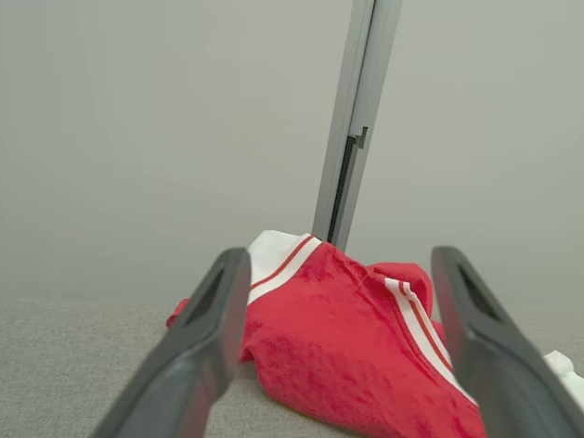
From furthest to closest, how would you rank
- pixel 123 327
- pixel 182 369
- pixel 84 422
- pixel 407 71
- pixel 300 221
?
pixel 300 221 > pixel 407 71 > pixel 123 327 > pixel 84 422 > pixel 182 369

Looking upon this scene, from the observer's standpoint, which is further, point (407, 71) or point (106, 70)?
point (407, 71)

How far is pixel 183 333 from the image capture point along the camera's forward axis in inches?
3.20

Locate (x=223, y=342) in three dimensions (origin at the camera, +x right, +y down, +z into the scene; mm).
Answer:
(-12, 22, 82)

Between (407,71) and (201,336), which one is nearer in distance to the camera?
(201,336)

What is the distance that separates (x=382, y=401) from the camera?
27.3 cm

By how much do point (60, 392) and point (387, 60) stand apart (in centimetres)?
58.4

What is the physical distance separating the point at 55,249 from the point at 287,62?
16.77 inches

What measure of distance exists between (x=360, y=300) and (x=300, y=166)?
0.412m

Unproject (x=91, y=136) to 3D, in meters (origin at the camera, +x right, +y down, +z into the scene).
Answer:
(-0.266, -0.109, 0.648)

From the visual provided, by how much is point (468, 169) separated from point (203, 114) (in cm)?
43.6

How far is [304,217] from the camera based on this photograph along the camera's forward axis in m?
0.744

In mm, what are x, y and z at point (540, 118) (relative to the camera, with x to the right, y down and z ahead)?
(424, -173, 735)

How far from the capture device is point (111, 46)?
0.613 metres

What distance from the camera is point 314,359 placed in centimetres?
29.2

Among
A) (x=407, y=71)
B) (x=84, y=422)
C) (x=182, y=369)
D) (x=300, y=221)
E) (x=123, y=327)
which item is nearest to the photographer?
(x=182, y=369)

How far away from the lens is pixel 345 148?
0.728m

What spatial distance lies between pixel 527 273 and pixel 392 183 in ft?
1.177

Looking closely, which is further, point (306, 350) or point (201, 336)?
point (306, 350)

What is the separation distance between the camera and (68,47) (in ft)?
1.989

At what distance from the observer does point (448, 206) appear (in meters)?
0.772

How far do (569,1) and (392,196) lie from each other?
0.417 m

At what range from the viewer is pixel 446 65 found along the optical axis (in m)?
0.684
